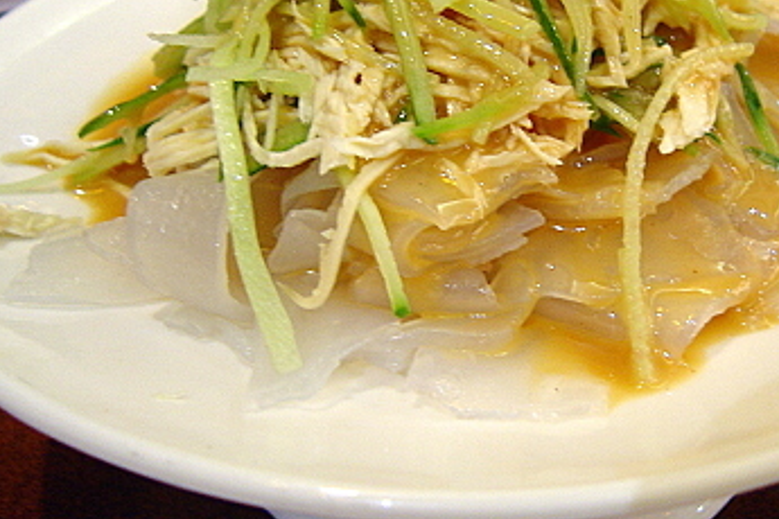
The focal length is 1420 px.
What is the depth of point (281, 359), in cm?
24.2
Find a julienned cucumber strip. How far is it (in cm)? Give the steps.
Position in the image: (249, 233)
Opposite edges: (215, 82), (283, 371)
Size in pixels = √((283 - 215)² + (371 - 82)²) = 297 px
Real size ≈ 5.2 cm
Depth = focal length × real size / size in pixels = 1420 × 5.2 / 297 = 24.9 cm
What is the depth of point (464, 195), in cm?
24.7
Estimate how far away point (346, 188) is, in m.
0.25
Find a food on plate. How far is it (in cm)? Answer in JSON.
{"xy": [493, 125], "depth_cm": 25.1}
